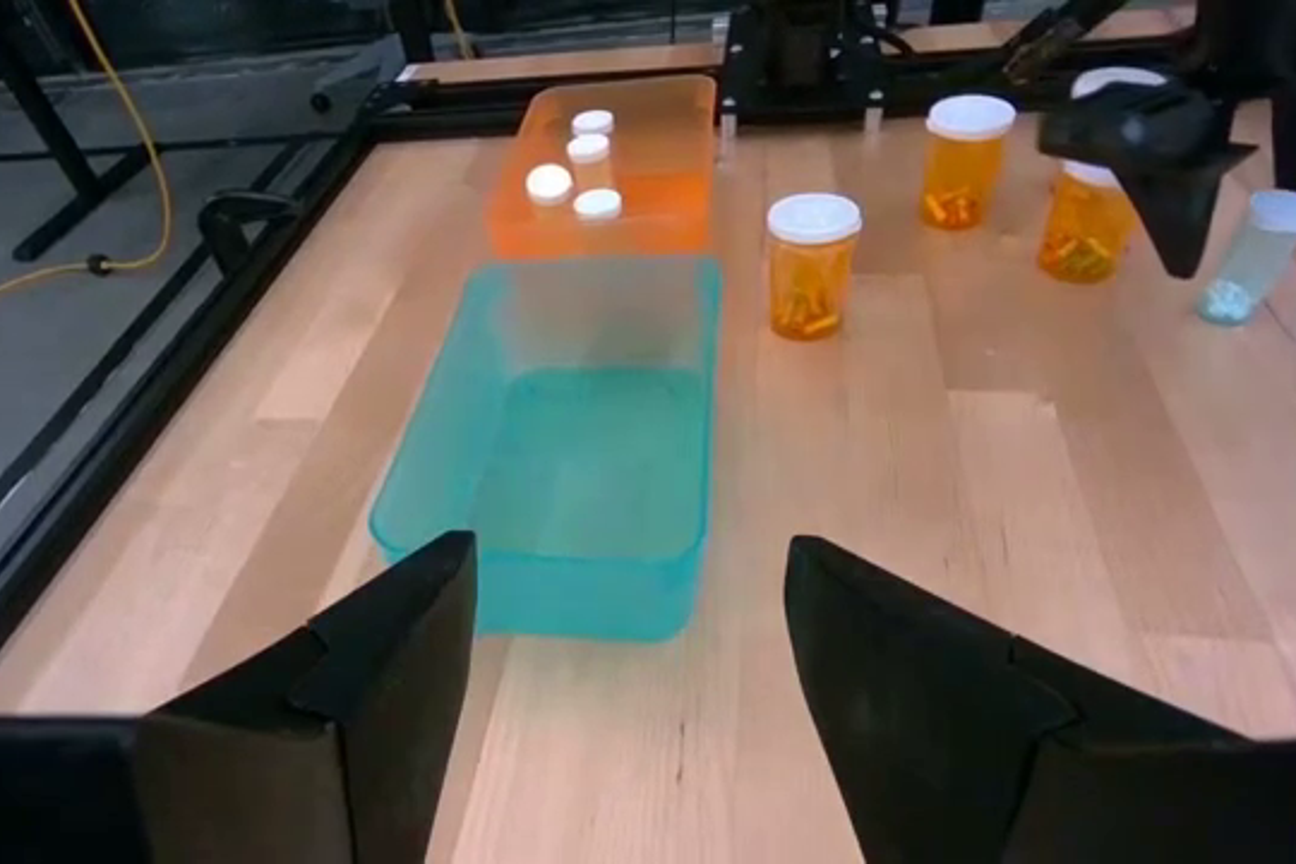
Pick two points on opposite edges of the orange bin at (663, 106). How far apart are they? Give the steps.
Actual size ≈ 12.9 cm
Opposite edges: (503, 171), (712, 163)
Size in the image = √((712 - 503)² + (171 - 163)²) = 209 px
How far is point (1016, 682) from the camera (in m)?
0.064
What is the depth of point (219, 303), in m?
0.521
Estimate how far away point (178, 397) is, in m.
0.468
